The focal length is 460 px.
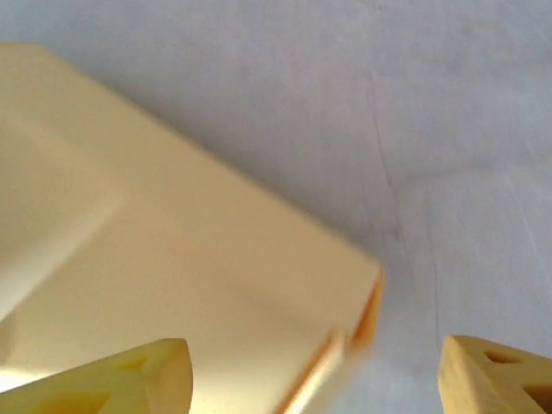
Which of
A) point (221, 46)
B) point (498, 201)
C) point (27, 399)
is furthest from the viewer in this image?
point (221, 46)

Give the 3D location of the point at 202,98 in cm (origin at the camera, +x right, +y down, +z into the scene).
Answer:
(-2.9, -4.3, 18.3)

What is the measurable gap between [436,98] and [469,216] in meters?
0.043

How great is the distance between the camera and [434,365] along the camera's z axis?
0.563 feet

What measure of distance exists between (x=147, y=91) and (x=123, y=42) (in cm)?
2.3

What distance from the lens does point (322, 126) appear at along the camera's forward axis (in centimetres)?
16.9

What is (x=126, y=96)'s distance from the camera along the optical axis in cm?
19.3

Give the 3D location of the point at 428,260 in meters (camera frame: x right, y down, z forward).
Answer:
(0.056, 0.019, 0.166)

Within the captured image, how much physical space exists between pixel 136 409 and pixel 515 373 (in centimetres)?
5.8

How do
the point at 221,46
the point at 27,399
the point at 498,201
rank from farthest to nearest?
the point at 221,46 > the point at 498,201 > the point at 27,399

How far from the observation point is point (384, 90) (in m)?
0.160

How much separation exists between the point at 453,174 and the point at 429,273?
0.037 metres

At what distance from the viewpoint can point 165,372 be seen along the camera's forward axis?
0.082 meters

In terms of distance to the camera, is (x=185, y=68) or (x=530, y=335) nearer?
(x=530, y=335)

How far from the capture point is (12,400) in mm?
71

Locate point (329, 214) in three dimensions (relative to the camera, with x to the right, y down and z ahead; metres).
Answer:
(0.020, 0.003, 0.174)

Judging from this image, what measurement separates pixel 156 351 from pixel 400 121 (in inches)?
4.50

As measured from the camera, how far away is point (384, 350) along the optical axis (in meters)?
0.177

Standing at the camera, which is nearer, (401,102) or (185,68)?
(401,102)

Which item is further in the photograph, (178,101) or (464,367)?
(178,101)

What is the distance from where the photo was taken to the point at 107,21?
190 mm

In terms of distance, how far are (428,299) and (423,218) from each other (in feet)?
0.101

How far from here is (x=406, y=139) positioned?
0.161 meters
